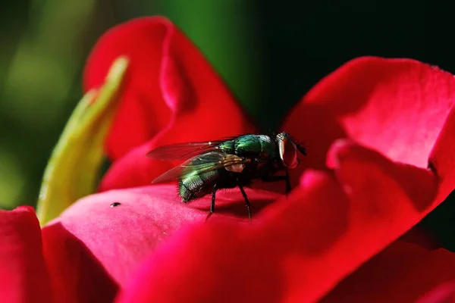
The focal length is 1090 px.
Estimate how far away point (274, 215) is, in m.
0.05
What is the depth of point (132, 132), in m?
0.08
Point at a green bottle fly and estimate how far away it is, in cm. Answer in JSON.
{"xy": [229, 164], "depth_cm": 6.6}
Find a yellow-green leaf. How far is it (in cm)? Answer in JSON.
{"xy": [80, 148], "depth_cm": 7.2}
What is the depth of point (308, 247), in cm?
5.0
